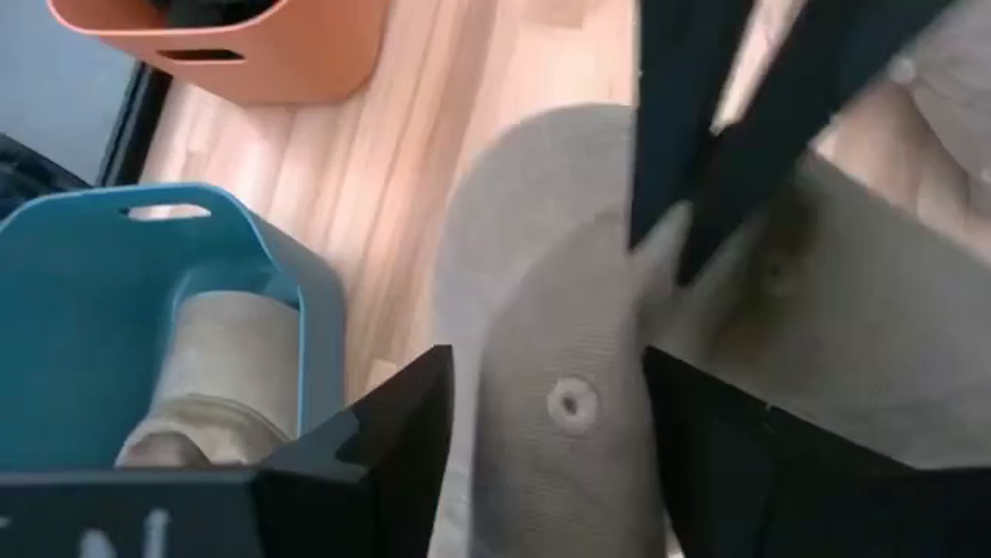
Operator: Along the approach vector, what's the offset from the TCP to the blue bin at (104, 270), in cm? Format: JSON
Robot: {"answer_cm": 22.3}
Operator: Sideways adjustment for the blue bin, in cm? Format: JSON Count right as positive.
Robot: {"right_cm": -28.0}
